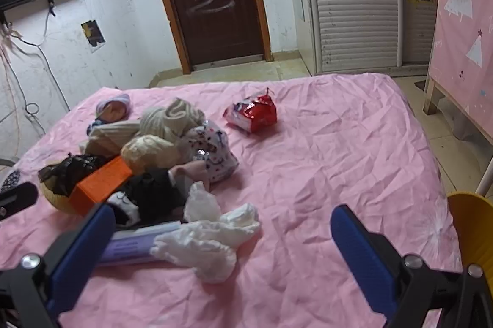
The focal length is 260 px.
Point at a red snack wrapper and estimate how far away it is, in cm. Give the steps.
Position in the image: (253, 114)
Endpoints: (244, 99), (258, 131)
Size in pixels = √((258 − 244)² + (131 − 99)²) = 35 px
Real size ≈ 4.1 cm
Distance = focal length × real size / size in pixels = 260 × 4.1 / 35 = 30.5 cm
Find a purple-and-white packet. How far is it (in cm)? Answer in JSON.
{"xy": [132, 245], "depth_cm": 17.5}
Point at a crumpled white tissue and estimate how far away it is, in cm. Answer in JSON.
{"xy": [209, 243], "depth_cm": 14.0}
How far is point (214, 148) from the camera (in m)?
0.24
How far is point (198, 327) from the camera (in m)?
0.13
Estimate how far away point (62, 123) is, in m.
0.43
